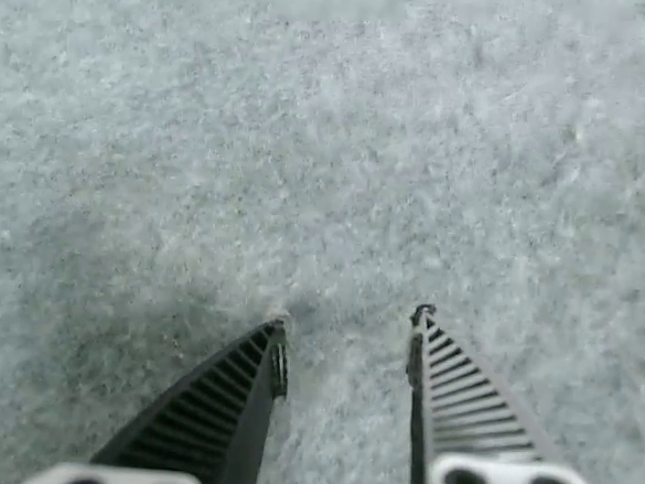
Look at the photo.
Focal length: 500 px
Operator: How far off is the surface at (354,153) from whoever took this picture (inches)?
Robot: 9 in
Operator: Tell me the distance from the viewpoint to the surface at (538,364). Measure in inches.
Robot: 7 in
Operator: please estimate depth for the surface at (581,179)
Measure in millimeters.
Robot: 208 mm
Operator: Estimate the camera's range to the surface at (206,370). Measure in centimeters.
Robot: 11 cm
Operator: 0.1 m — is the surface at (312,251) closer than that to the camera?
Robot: no
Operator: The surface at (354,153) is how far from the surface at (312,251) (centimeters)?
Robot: 5 cm
